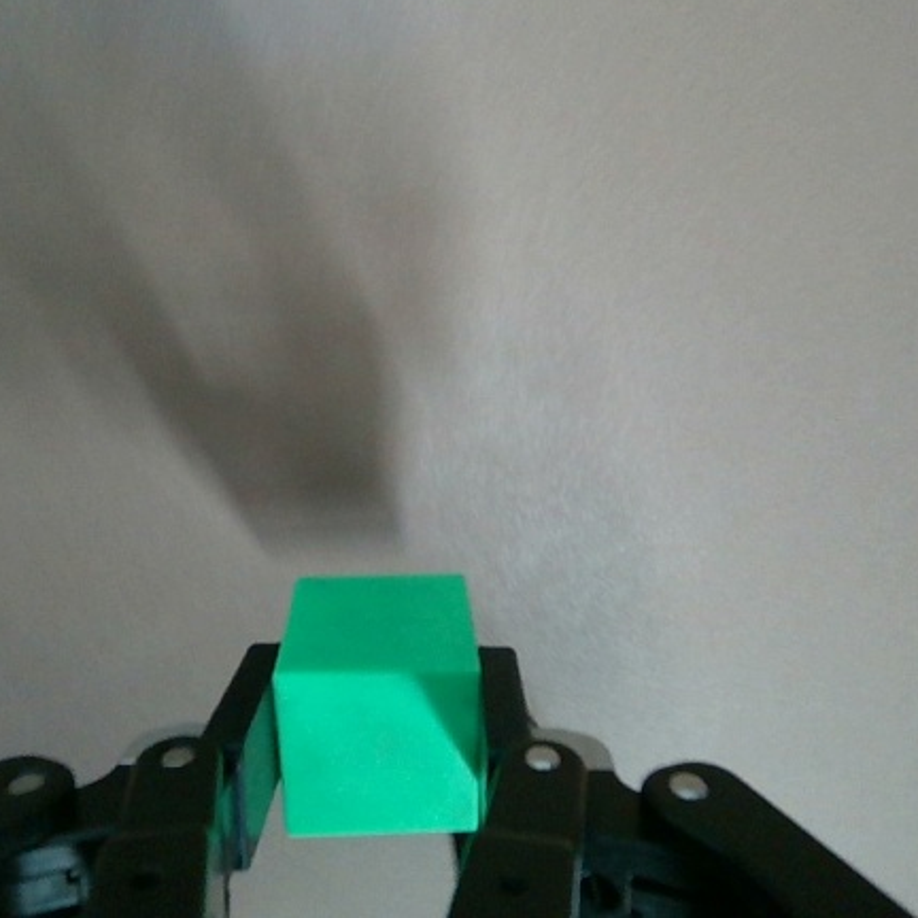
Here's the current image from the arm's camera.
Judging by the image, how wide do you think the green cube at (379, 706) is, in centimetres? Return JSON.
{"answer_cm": 3.4}

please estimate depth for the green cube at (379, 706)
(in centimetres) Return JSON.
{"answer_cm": 13.8}

